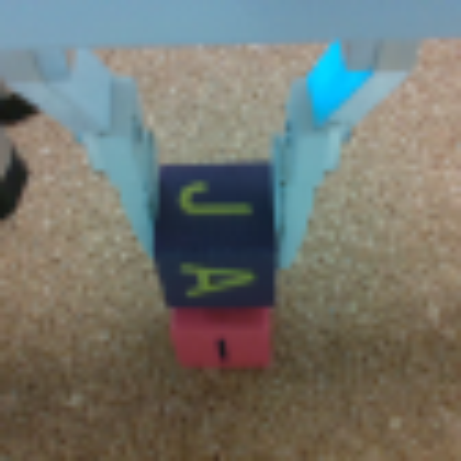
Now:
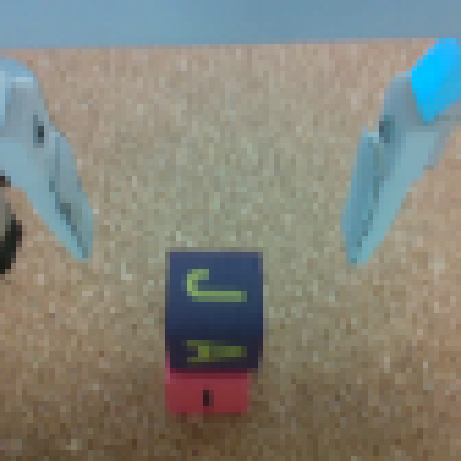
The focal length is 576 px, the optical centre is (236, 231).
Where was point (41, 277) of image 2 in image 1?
[46, 221]
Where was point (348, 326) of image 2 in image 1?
[389, 273]
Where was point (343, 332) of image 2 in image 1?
[382, 279]
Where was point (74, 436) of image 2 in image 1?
[75, 390]
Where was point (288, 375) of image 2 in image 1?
[317, 327]
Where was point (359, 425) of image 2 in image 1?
[401, 383]
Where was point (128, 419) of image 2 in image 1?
[136, 372]
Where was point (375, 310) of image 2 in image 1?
[422, 255]
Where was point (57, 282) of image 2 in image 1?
[63, 227]
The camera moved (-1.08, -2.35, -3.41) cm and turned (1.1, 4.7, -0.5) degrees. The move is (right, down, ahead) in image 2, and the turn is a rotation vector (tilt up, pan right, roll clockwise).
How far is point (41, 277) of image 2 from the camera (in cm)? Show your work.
Same point in image 1: (46, 221)
Lens distortion: small
Corrected for the turn = (46, 221) rotated by (-1.1, -4.7, 0.5) degrees = (-8, 230)
Disparity in x = -8 - 41 = -49 px
Pixels from centre = -8 - 236 = -244 px
Depth = (focal length * move right - pixels from centre * move ahead) / disparity = (576 * (-1.08) - (-244) * (-3.41)) / (-49) = (-622.08 - 832.04) / (-49) = -1454.12 / (-49) = 29.7 cm
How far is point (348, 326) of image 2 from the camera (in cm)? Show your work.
Same point in image 1: (389, 273)
Lens distortion: small
Corrected for the turn = (389, 273) rotated by (-1.1, -4.7, 0.5) degrees = (339, 284)
Disparity in y = 284 - 326 = -42 px
Pixels from centre = 284 - 231 = 53 px
Depth = (focal length * move down - pixels from centre * move ahead) / disparity = (576 * (-2.35) - 53 * (-3.41)) / (-42) = (-1353.6 - (-180.73)) / (-42) = -1172.87 / (-42) = 27.9 cm
